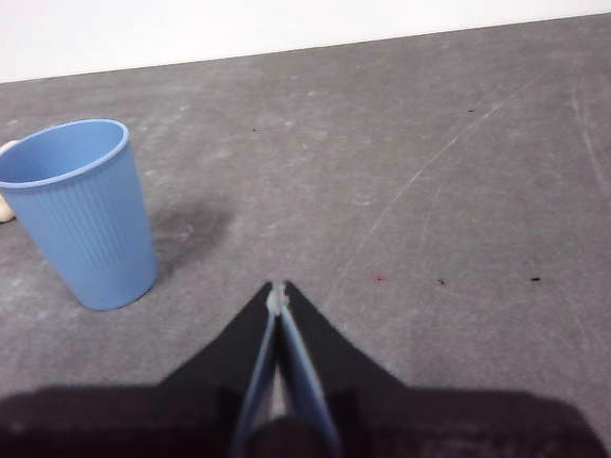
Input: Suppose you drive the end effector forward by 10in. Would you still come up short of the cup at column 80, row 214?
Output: No.
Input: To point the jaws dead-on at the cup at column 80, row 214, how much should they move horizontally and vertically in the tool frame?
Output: 111mm left, 33mm down.
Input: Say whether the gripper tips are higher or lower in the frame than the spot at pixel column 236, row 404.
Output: Higher.
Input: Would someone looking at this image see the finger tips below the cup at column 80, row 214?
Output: Yes.
